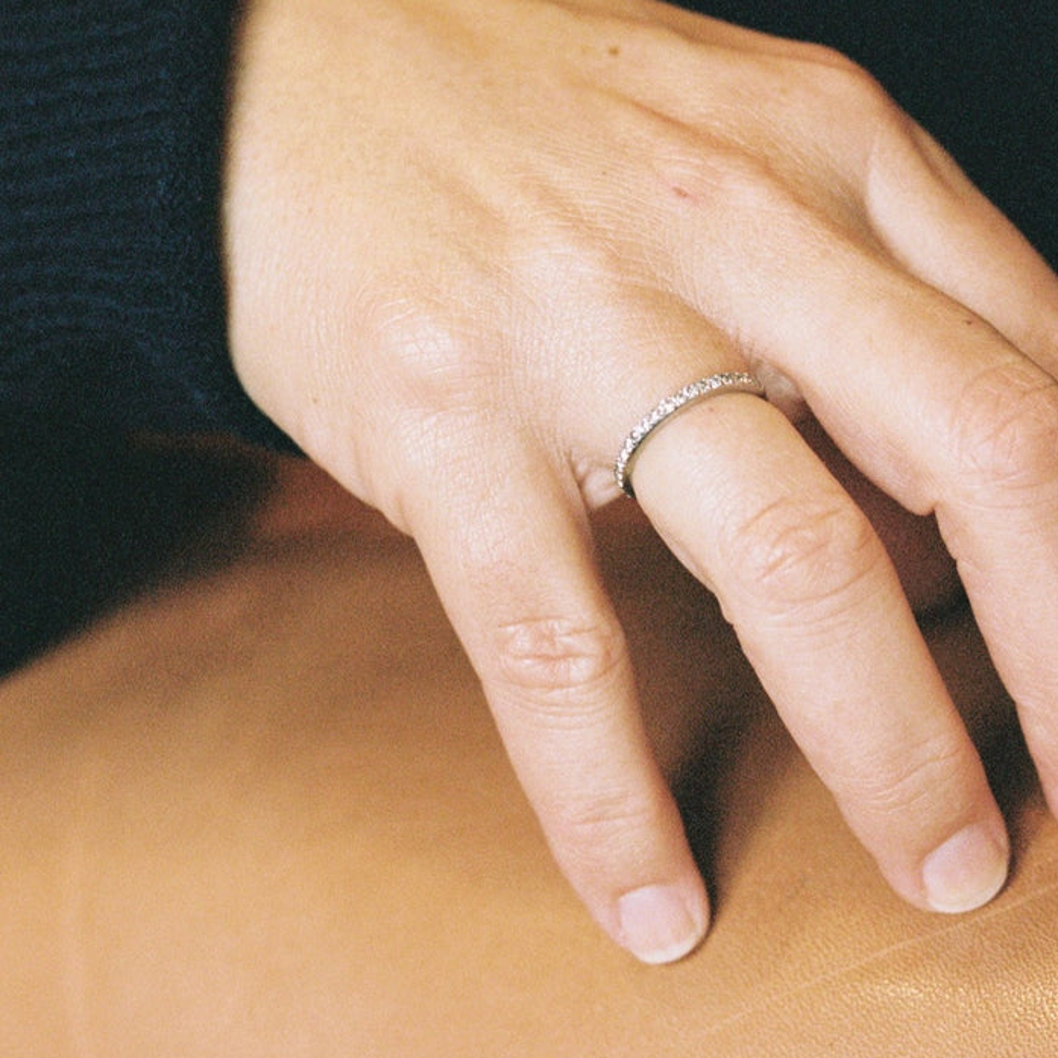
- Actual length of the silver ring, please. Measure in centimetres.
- 1.8 cm
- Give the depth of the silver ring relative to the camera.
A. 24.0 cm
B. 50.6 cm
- A. 24.0 cm
